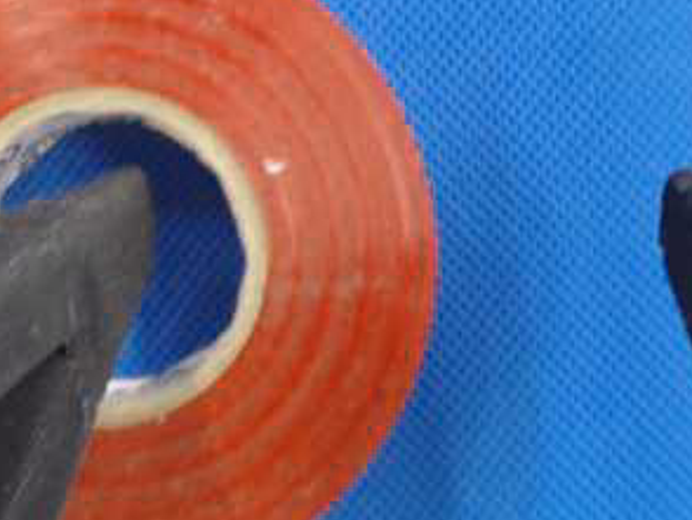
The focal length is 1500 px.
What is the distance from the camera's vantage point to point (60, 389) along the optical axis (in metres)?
0.144

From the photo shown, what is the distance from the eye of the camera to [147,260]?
168 millimetres

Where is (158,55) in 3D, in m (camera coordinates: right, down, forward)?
(-0.021, -0.022, 0.163)

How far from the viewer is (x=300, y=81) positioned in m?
0.164

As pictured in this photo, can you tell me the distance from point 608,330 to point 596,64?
1.32 inches

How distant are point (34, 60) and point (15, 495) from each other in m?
0.051

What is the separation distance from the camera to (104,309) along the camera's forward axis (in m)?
0.153

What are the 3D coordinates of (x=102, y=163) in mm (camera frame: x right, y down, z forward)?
(-29, -12, 181)

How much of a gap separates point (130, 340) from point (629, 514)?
0.213 feet

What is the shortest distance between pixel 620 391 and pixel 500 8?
0.165 ft

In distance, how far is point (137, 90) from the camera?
6.42 inches

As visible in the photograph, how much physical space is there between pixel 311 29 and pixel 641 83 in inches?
1.86

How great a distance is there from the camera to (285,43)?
6.47 inches

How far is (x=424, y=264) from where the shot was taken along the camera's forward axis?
16.5cm

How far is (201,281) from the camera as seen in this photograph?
0.182 meters

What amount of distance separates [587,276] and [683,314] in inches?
1.23

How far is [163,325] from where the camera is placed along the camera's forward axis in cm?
18.2

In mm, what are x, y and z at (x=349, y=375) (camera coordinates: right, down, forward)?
(0, 13, 164)
